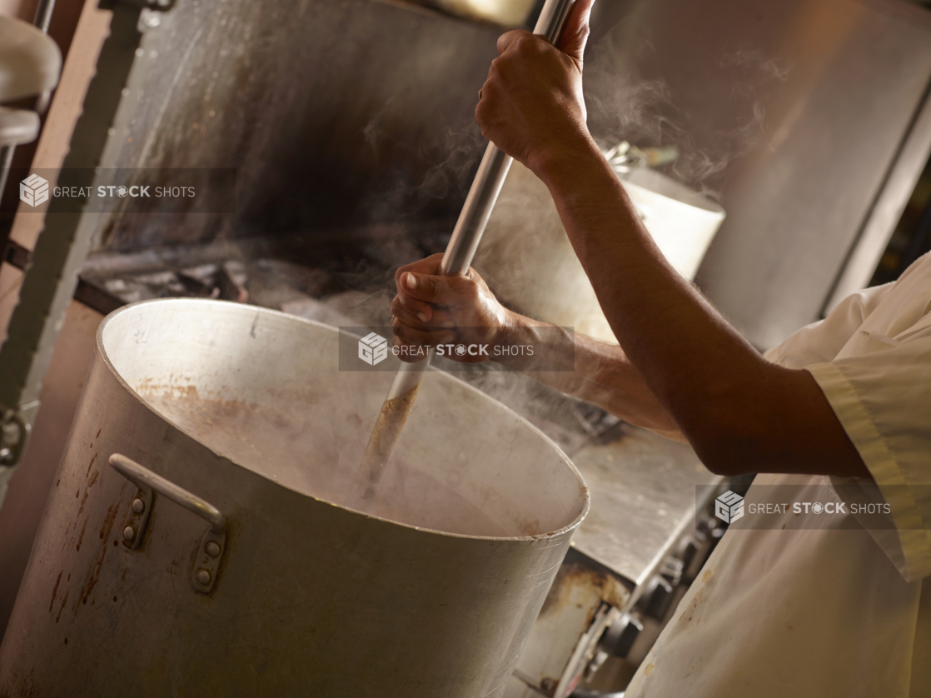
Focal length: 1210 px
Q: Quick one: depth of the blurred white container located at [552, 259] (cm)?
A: approx. 156 cm
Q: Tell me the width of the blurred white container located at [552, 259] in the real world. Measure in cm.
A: approx. 33 cm
